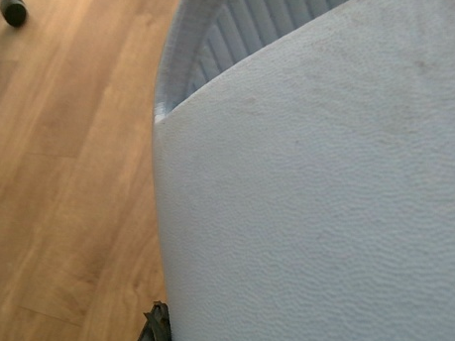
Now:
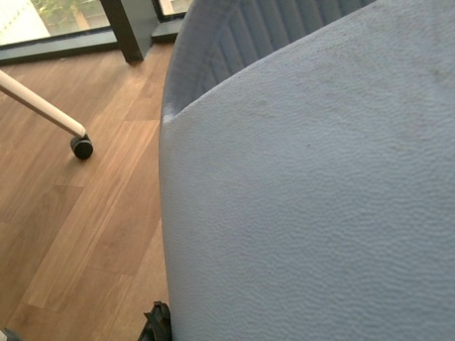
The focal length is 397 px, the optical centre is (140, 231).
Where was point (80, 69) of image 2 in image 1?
out of view
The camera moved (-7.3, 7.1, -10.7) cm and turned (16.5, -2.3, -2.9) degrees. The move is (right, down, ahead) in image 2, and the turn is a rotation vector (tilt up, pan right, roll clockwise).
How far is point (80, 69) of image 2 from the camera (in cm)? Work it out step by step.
Match in image 1: out of view, so can't triangulate
Depth by eye ~ 130.8 cm
